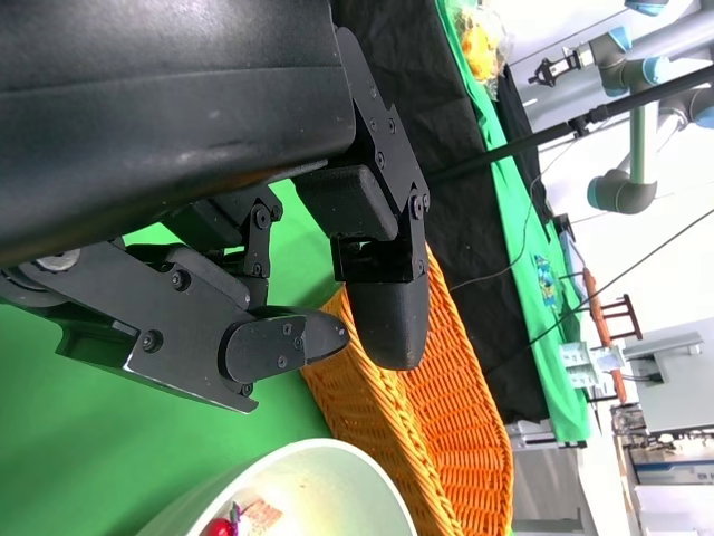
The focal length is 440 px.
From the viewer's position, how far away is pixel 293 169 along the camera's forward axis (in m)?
0.078

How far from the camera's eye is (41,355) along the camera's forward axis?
0.681ft

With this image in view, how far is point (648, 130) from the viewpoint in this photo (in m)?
1.269

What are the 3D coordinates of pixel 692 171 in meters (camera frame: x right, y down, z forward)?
(1.306, -0.389, 1.721)

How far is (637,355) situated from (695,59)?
976 mm

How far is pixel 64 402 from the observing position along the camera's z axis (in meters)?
0.210

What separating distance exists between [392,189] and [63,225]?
8.3 centimetres

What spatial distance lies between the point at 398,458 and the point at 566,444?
906mm

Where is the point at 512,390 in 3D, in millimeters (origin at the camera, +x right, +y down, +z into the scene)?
(346, 284, 1022)

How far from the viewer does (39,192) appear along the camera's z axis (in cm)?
4.7

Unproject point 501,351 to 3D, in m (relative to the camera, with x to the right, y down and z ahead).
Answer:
(0.312, 0.188, 1.000)

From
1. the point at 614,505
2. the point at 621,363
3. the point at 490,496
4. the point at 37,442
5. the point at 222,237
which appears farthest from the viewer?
the point at 614,505

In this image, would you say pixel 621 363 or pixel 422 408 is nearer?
pixel 422 408

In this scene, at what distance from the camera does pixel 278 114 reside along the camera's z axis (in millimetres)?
70

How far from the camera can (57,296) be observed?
0.224ft

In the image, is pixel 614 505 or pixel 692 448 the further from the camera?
pixel 692 448

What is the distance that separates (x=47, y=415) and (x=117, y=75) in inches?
8.48

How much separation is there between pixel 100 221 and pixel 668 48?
178.9cm

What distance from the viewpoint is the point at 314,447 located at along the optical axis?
0.224 m

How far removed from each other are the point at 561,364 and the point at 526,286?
21.6 centimetres

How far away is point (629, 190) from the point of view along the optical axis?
1373 millimetres

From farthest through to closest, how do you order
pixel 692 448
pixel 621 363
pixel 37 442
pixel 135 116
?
pixel 692 448
pixel 621 363
pixel 37 442
pixel 135 116

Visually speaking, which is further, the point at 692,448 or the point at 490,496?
the point at 692,448
